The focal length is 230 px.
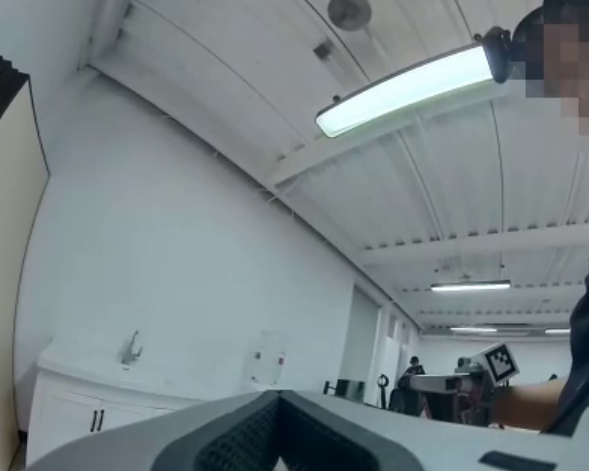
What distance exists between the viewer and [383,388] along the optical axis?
8.210 ft

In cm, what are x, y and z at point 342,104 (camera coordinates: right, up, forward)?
(29.5, 80.4, 134.2)

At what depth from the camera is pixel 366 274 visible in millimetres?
3778

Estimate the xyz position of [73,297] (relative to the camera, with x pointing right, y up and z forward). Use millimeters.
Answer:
(-1447, -337, 1070)

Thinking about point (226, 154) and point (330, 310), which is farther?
point (330, 310)

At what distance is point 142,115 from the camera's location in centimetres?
171.0

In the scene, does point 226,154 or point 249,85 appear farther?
point 226,154

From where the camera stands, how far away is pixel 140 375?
1232mm

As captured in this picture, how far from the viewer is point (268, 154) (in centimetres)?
231.5

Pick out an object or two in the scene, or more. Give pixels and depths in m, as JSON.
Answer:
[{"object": "cabinet", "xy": [97, 410], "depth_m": 0.681}]

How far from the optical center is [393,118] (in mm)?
1516

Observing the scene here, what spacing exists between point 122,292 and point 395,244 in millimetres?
3270

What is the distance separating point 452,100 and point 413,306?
4.769 metres

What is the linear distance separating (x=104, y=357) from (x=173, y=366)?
0.531m

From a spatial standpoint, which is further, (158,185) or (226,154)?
(226,154)

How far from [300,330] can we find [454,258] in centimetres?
249.6

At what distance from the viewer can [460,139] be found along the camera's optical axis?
1.630m

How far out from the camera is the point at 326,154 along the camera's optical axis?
1.920m
